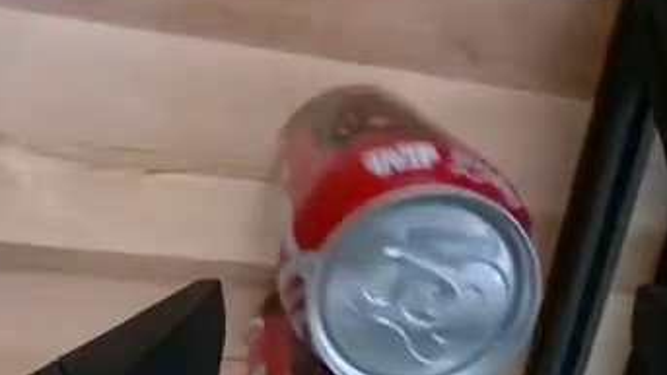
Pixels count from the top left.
The point at [386, 45] closer than the point at [421, 374]? Reply YES or NO.
=> NO
Report the point-to-point distance between the point at [506, 265] and the point at [382, 203]. Answer in a sentence.
=> It's about 35mm.
Of the point at [506, 265] and the point at [652, 187], which has the smaller depth? Tell me briefly.
=> The point at [506, 265], I think.
Now find how far the point at [652, 187] is from the point at [421, 374]. Answer in a sentence.
=> That's roughly 181mm.
The point at [526, 220] is how far from the camera? Tell me briefly.
=> About 152mm from the camera.
How far into the scene is the point at [376, 317], counting from the camera? Tell me briefly.
=> About 143mm from the camera.
